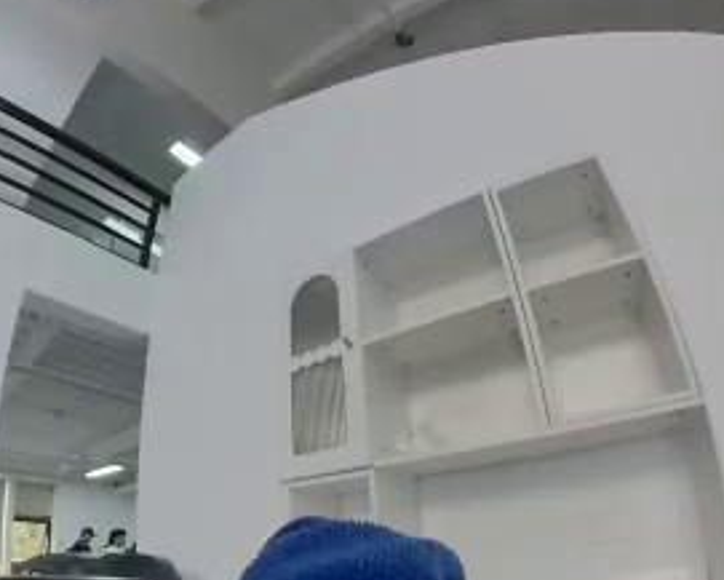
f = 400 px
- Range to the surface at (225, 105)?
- About 4.07 m
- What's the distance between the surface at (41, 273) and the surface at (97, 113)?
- About 2.53 m
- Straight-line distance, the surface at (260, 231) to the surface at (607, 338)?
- About 1.53 m
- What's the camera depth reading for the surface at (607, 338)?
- About 0.94 m
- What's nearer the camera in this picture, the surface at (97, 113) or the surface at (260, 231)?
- The surface at (260, 231)
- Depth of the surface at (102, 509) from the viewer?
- About 4.76 m
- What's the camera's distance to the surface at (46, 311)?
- About 1.91 m
